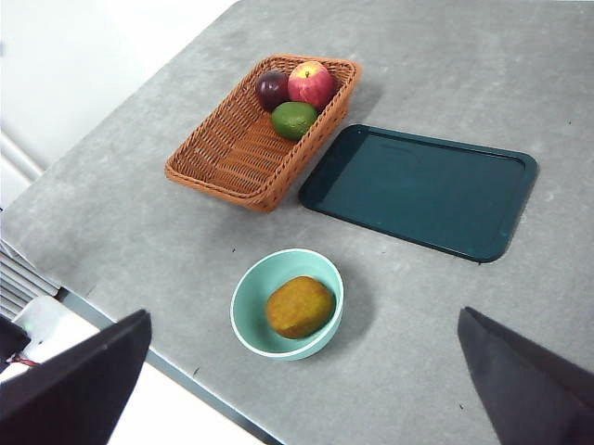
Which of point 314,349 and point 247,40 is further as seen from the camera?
point 247,40

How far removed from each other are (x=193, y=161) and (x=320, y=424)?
0.406 metres

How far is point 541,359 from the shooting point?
3.52 inches

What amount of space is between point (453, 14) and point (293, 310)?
2.021ft

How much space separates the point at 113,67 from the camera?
1480 millimetres

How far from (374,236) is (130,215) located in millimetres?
383

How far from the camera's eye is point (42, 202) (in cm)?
73.4

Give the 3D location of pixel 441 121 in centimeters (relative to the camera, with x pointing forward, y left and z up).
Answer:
(59.1, -19.2, 14.0)

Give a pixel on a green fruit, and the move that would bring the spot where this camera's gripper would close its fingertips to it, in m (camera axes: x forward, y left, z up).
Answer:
(294, 119), offset (0.468, 0.015, 0.174)

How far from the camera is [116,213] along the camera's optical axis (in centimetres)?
66.2

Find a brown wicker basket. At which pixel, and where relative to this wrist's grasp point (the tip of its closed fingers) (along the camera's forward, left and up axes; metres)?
(257,133), offset (0.550, 0.077, 0.172)

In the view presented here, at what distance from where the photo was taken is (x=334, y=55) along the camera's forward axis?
0.766 metres

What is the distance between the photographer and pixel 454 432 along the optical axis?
14.27 inches

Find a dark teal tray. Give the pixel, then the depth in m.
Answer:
(419, 189), 0.526 m

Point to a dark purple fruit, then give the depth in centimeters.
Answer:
(273, 89), 63.8 centimeters

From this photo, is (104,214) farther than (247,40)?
No

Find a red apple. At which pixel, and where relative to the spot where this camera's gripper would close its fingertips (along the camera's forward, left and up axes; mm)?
(313, 85), offset (482, -12, 226)

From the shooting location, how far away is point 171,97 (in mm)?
830

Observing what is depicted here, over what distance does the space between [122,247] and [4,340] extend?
0.180 meters

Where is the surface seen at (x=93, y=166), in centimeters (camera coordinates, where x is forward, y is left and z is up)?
(75.9, 38.1, 9.9)

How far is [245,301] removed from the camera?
45.3 centimetres

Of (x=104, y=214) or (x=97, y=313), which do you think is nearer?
(x=97, y=313)
